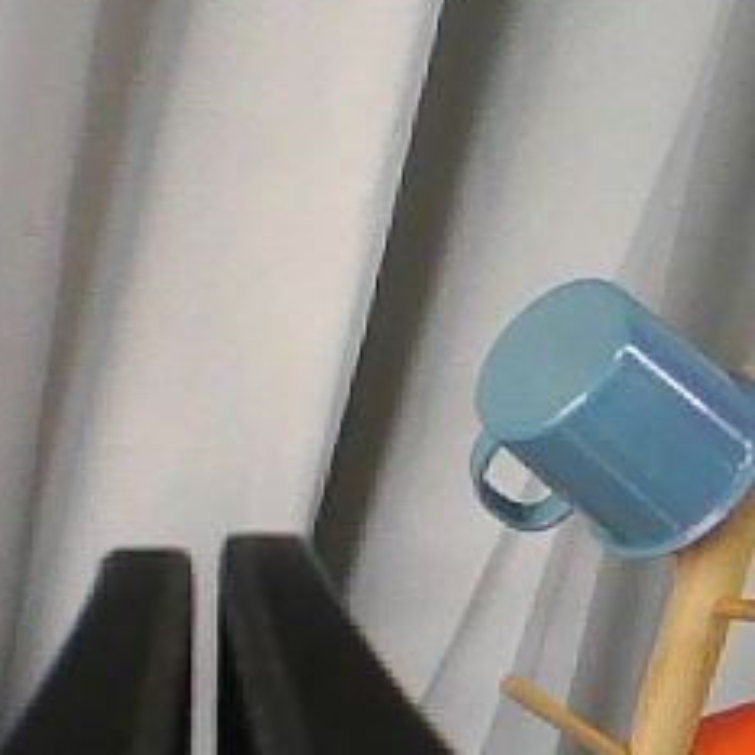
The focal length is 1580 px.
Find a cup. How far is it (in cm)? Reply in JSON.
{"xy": [636, 429], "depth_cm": 49.1}
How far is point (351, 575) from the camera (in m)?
0.706
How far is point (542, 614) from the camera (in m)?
0.710
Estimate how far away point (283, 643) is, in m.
0.095
